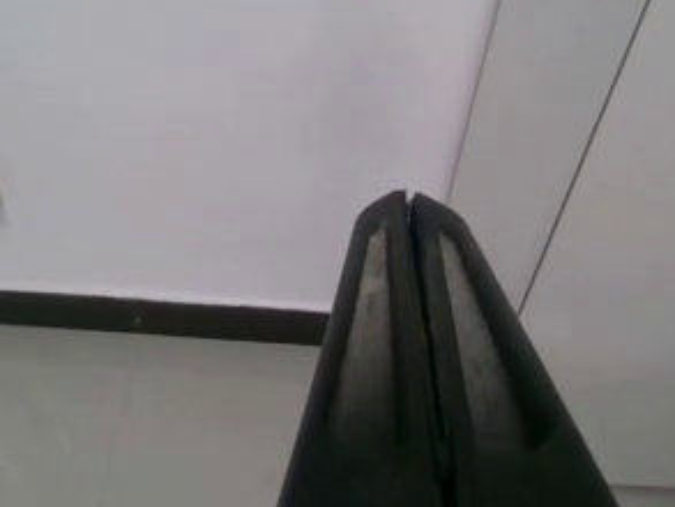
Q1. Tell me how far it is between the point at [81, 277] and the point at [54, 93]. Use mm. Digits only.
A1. 227

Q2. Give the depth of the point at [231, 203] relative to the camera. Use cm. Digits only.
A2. 73.8

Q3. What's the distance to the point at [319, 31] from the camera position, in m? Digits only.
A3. 0.612

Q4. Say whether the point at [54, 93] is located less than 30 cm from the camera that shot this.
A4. No

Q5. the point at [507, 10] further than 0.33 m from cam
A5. Yes

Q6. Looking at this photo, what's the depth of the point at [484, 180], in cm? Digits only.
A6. 60.5

